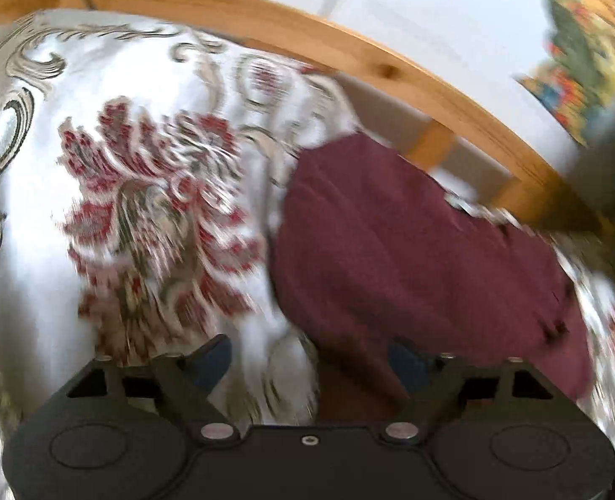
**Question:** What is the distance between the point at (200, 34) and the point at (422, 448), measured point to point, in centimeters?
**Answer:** 33.9 cm

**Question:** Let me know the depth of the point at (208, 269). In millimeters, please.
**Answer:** 203 mm

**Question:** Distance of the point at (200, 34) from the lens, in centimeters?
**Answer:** 24.0 cm

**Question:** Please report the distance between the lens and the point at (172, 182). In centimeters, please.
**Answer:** 18.9 cm

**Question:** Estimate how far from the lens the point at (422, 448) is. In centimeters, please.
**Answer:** 5.1 cm

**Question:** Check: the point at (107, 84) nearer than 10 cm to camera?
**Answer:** No

